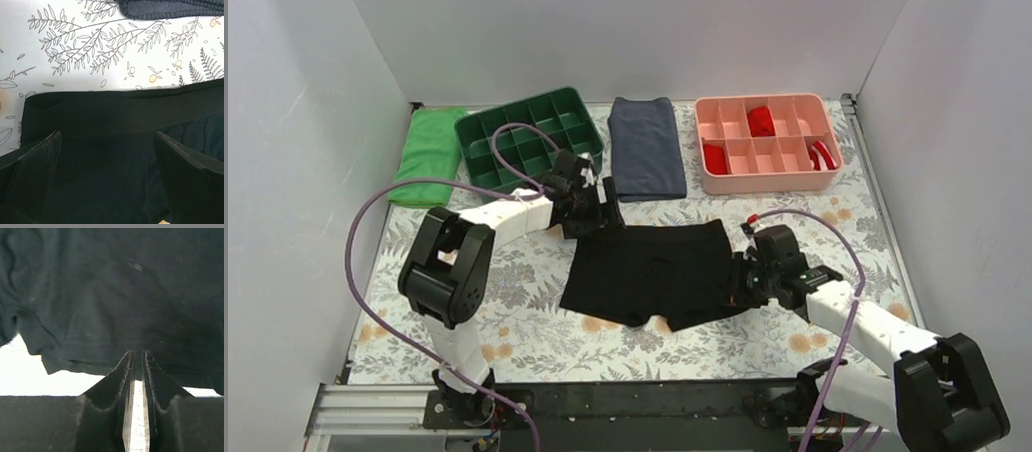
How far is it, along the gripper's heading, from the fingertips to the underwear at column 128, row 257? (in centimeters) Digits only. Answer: 4.7
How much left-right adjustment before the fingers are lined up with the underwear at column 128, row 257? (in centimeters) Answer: left by 0.6
